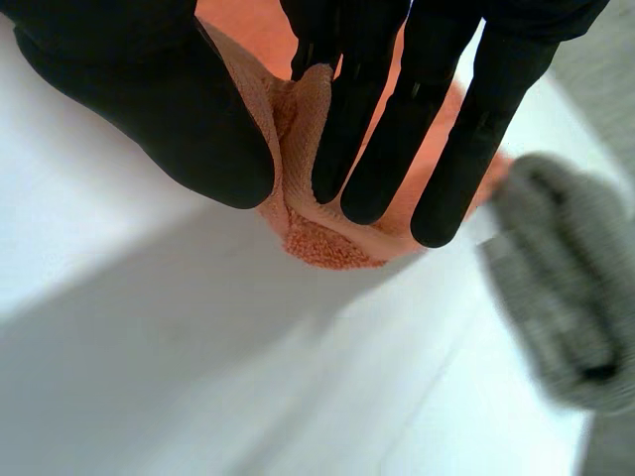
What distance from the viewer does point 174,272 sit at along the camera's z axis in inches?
7.36

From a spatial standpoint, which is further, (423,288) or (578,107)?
(578,107)

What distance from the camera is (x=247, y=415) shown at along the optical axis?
0.179m

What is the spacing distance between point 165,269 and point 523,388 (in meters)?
0.256

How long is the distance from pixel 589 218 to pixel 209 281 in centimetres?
25.7

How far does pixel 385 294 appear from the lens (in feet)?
0.810

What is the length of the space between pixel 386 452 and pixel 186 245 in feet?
0.496

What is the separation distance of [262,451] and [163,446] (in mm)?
44

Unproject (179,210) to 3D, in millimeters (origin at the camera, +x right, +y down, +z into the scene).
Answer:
(-69, -12, 200)

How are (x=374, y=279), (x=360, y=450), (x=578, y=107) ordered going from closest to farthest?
(x=360, y=450) → (x=374, y=279) → (x=578, y=107)

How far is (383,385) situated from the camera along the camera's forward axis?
22.1 centimetres

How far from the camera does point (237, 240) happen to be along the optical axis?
21.0 centimetres

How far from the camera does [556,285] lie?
0.289 m

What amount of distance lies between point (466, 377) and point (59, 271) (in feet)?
0.785

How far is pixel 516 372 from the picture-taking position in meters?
0.280

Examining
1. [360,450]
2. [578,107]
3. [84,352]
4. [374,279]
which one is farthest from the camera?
[578,107]

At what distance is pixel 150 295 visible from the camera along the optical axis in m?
0.178

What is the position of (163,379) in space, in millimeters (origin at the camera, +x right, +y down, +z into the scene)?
(-65, 62, 167)

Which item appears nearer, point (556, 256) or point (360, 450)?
point (360, 450)

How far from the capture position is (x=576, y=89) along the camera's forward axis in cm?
57.8

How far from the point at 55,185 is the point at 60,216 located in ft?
0.050

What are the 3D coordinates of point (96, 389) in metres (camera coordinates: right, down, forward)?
(-0.086, 0.062, 0.154)
